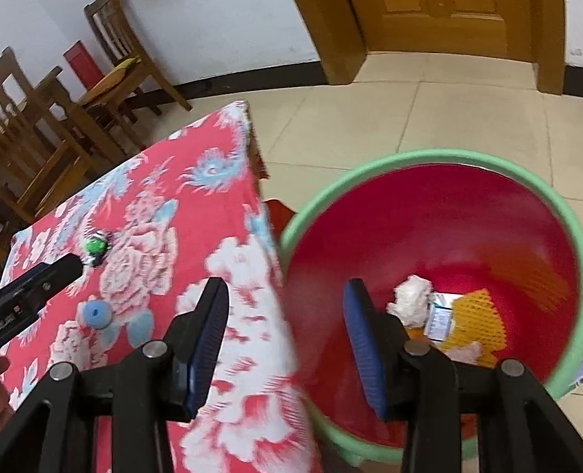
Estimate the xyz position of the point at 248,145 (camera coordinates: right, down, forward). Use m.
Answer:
(-0.045, -0.095, 0.332)

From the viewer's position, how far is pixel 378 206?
0.306m

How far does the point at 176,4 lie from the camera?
4.062 ft

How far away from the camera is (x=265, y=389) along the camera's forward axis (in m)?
0.186

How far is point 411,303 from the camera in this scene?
1.267 feet

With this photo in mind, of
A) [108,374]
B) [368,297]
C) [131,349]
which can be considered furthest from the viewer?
[131,349]

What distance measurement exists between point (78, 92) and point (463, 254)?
9.042 feet

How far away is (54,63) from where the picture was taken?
1.825 meters

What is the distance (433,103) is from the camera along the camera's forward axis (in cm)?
102.9

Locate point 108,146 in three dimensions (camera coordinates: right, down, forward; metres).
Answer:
(-0.847, -0.398, 1.315)

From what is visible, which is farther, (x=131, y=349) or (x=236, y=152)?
(x=236, y=152)

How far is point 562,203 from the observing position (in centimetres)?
16.8

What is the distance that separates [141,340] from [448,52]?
1.480 meters

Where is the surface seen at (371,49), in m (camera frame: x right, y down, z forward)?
(0.384, -0.868, 1.336)

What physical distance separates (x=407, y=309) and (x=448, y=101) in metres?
0.931

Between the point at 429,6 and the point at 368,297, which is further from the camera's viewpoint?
the point at 429,6

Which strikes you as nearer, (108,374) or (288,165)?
(108,374)

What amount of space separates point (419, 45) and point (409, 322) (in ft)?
4.259

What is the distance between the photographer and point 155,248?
30.2cm

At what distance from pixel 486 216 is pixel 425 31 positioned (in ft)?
4.088

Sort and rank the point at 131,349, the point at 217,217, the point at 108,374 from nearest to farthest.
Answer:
the point at 108,374, the point at 131,349, the point at 217,217

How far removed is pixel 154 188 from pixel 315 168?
79.0cm

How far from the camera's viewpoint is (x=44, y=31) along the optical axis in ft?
5.422
